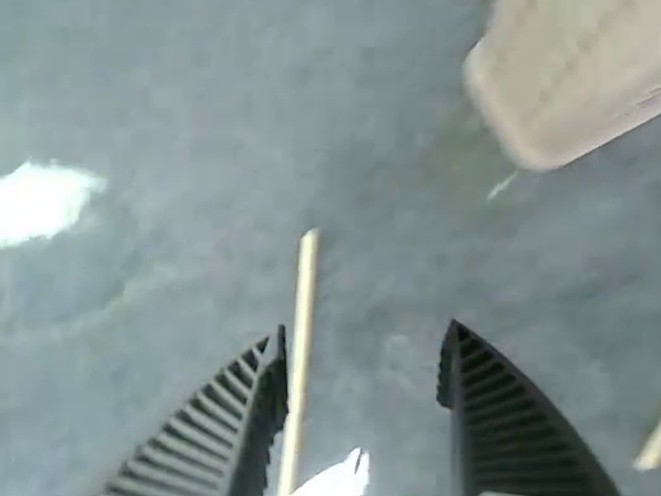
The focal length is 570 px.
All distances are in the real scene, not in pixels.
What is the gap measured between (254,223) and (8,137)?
0.465ft

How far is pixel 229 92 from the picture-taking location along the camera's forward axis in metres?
0.30

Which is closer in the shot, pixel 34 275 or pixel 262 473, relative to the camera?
pixel 262 473

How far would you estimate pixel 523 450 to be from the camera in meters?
0.09

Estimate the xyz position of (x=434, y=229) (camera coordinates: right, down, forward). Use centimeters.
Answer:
(5.1, -0.9, 28.3)

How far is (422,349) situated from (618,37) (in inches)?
6.28

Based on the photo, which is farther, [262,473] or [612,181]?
[612,181]

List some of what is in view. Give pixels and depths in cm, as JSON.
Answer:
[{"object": "white scrap", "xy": [23, 199], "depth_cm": 30.3}, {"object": "basket", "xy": [600, 47], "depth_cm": 17.9}]

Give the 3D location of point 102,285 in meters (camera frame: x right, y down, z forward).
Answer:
(-0.116, 0.019, 0.294)

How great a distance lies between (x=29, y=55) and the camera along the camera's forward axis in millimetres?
312

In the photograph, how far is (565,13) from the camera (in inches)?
7.35

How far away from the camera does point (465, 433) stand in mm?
93

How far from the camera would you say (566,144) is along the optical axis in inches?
9.92

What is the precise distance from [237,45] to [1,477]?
25.1cm

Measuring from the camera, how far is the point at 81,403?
0.29 meters

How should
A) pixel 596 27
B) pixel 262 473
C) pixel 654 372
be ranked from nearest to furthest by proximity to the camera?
pixel 262 473 < pixel 596 27 < pixel 654 372

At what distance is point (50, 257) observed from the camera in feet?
0.98

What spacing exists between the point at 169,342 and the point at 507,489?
0.23 m
